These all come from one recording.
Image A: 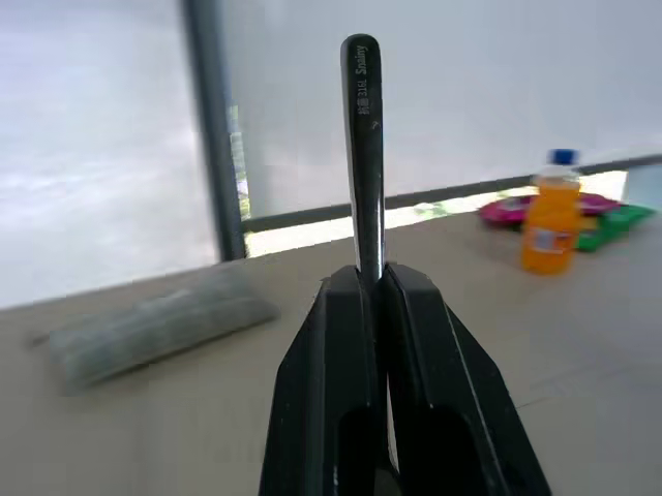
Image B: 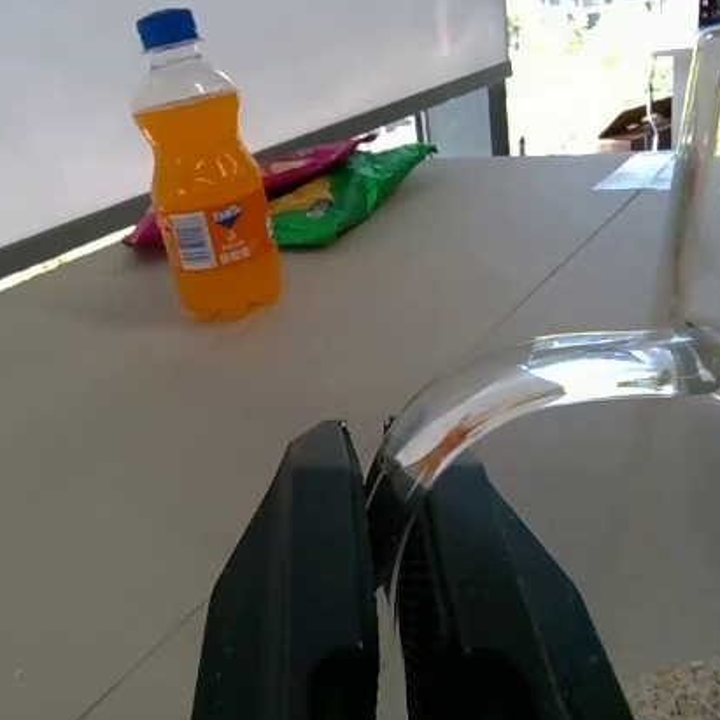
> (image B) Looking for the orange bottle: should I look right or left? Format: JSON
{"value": "left"}
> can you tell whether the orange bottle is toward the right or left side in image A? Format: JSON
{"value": "right"}
